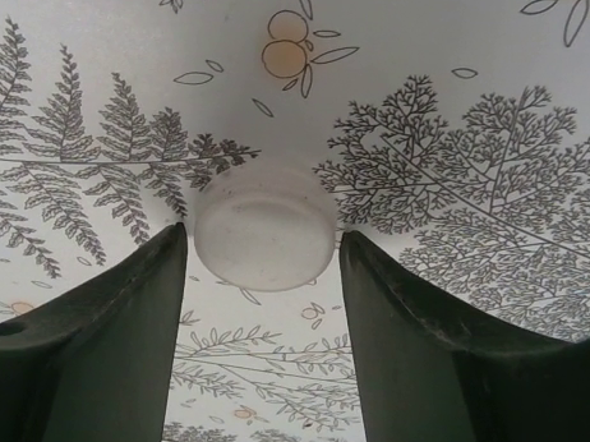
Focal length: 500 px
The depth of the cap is 135 mm.
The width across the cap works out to 42 mm.
